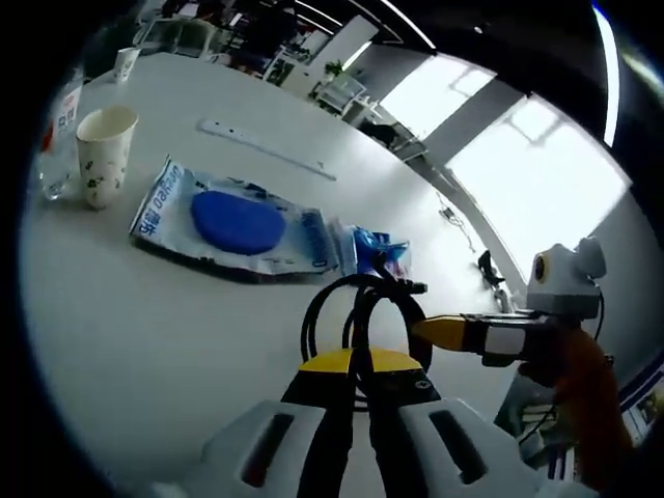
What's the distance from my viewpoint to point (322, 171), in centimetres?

40.6cm.

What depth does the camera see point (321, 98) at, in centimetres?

237.1cm.

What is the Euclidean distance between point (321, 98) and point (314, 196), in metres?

2.888m.

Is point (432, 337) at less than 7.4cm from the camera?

No.

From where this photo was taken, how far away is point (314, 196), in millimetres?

338mm.

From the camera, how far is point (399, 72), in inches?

126.6in.

